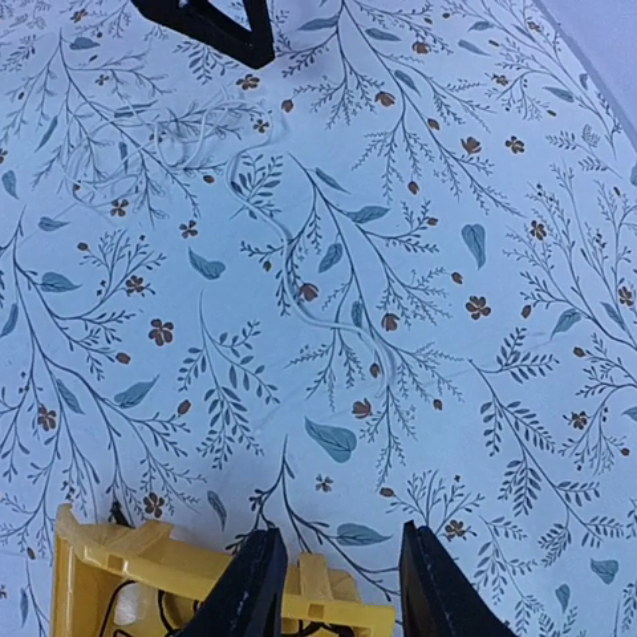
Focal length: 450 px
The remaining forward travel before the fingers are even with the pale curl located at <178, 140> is 25.7 cm.
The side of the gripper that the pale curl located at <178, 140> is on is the left.
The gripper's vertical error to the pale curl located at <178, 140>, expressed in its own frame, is 7.6 cm up.
